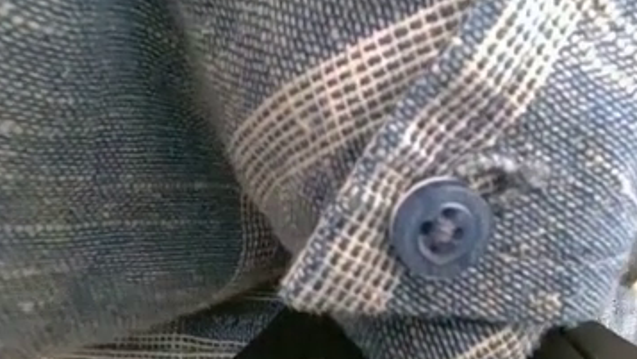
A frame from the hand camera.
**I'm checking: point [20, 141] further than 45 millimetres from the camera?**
Yes

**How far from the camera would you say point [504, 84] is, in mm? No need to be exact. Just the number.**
62

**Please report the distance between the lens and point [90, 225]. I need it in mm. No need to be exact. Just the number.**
89

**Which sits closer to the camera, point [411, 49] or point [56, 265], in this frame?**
point [411, 49]

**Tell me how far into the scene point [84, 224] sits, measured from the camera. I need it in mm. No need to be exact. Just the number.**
88

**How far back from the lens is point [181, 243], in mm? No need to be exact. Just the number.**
96

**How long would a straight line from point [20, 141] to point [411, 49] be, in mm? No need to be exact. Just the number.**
52

